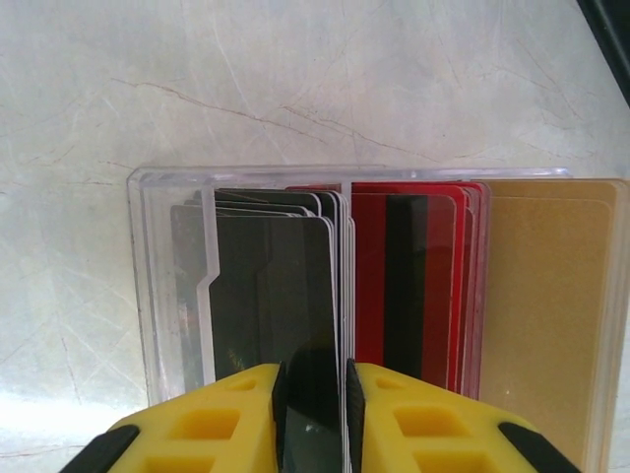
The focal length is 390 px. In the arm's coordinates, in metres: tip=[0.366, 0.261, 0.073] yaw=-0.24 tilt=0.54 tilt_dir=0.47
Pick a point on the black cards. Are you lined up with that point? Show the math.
Black cards: at (265, 286)
Spot straight below the gripper: (314, 381)
Error right in the image: about -0.008 m
Error up in the image: about 0.022 m
Image right, in the arm's axes = (cos(yaw), sin(yaw)) = (cos(-0.24), sin(-0.24)) = (0.971, -0.238)
Image up, in the arm's axes = (-sin(yaw), cos(yaw)) = (0.238, 0.971)
Move = error right * image right + error up * image up = -0.008 * (0.971, -0.238) + 0.022 * (0.238, 0.971) = (-0.003, 0.023) m
New position = tip + move = (0.366, 0.261) + (-0.003, 0.023) = (0.363, 0.284) m
Length of the move = sqrt((-0.003)^2 + 0.023^2) = 0.023 m
Lined up (within 0.02 m)? 0.023 >= 0.02, so no
